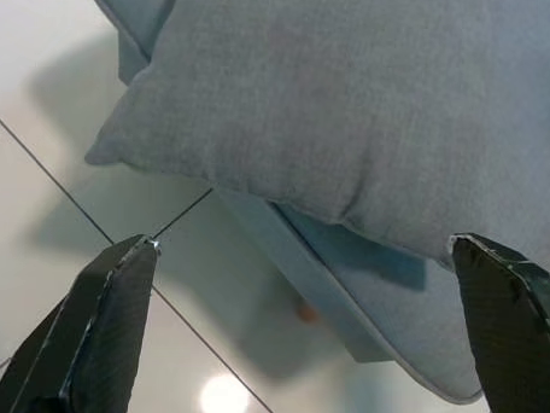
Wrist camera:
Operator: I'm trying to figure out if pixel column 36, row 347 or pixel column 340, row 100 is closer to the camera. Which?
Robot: Pixel column 36, row 347
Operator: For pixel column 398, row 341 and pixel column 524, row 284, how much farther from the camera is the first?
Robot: Around 0.330 meters
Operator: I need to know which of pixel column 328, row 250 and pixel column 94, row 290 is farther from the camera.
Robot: Pixel column 328, row 250
